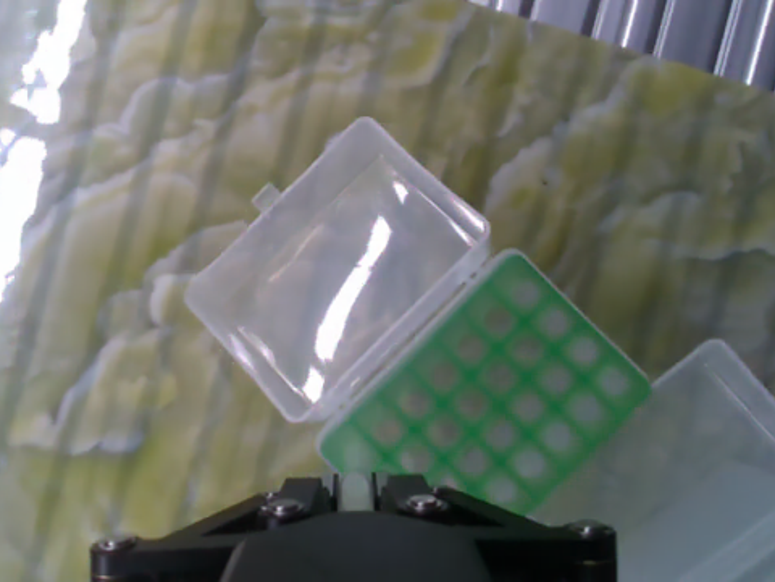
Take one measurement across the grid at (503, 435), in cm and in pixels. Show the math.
True span ~ 8.5 cm
Edges: (415, 346), (554, 487)
Span in the image = sqrt((554 - 415)**2 + (487 - 346)**2) = 198 px
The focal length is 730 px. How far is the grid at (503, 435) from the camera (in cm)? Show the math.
Depth = focal length * true span / span in the image = 730 * 8.5 / 198 = 31.3 cm
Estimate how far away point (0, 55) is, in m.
0.442
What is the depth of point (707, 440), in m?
0.443
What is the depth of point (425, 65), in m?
0.443
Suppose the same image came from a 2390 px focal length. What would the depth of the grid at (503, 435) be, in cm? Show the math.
Depth = focal length * true span / span in the image = 2390 * 8.5 / 198 = 102.6 cm
